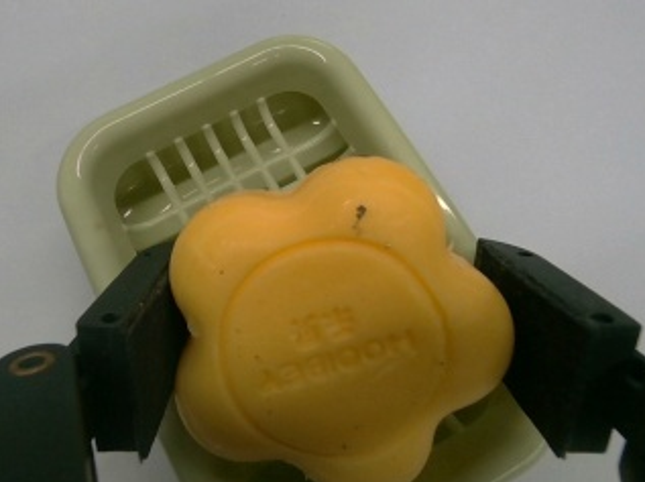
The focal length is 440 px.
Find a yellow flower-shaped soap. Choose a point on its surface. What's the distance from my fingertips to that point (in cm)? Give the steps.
Where the fingertips would meet: pixel (325, 269), depth ≈ 11.2 cm
Yellow flower-shaped soap: pixel (348, 320), depth ≈ 6.9 cm
Forward = object depth − fingertip depth = 6.9 − 11.2 = -4.3 cm
Right of the fingertips ≈ 0.0 cm
Down from the fingertips ≈ 0.5 cm
Total distance = √(forward² + right² + down²) = √((-4.3)² + 0.0² + 0.5²) = 4.3 cm
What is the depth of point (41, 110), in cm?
14.9
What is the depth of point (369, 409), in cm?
7.1
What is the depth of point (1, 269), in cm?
13.5
